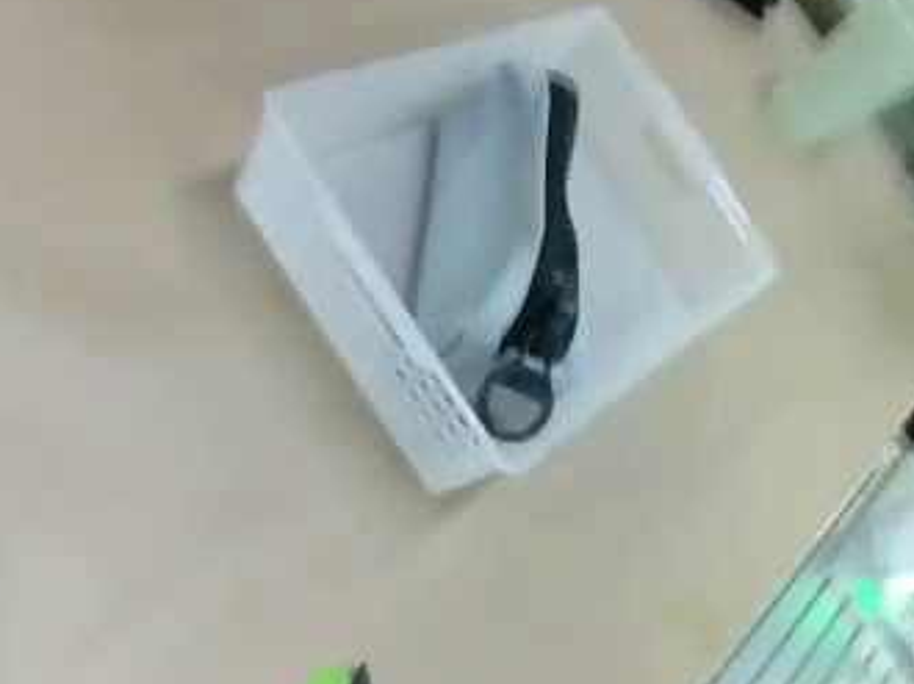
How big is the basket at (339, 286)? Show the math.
Actual span ≈ 21.9 cm
Edge pixels: (396, 59), (619, 400)
Apparent span = √((619 - 396)² + (400 - 59)²) = 407 px
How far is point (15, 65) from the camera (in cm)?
44.1
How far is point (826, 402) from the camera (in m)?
0.790
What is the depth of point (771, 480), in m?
0.711
